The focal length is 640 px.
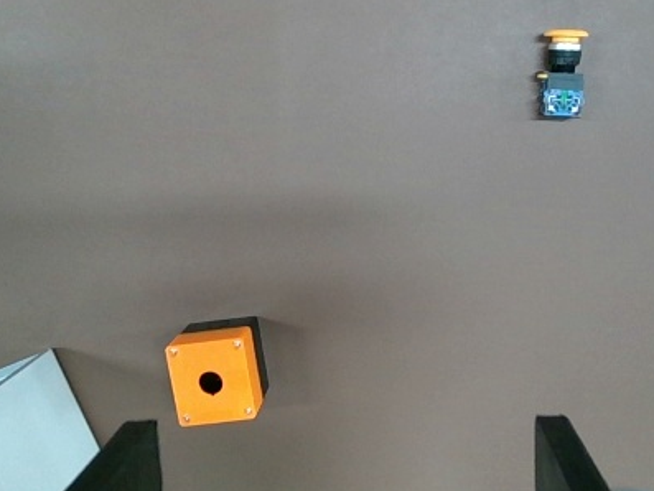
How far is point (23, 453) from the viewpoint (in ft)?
1.90

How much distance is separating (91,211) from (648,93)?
0.54 meters

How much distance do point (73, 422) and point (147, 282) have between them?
0.505 feet

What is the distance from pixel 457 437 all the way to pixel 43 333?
0.43 m

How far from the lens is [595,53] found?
55.0 centimetres

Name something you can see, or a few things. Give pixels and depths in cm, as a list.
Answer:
- orange-yellow-capped button (564, 71): 53.9 cm

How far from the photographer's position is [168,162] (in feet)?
2.03

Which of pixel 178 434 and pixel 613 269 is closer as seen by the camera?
pixel 613 269

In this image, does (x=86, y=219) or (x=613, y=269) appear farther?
(x=86, y=219)

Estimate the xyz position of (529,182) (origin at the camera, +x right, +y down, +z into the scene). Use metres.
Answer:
(0.191, -0.060, 0.583)

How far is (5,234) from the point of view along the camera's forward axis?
653mm

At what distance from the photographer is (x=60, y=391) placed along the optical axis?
0.66m

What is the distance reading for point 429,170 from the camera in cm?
59.2

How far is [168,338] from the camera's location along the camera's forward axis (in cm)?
65.7

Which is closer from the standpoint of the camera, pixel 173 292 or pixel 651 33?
pixel 651 33

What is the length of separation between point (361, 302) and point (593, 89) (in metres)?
0.30

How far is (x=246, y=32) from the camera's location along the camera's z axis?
1.917ft

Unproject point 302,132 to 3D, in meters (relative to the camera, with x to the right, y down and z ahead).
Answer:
(-0.022, -0.106, 0.598)
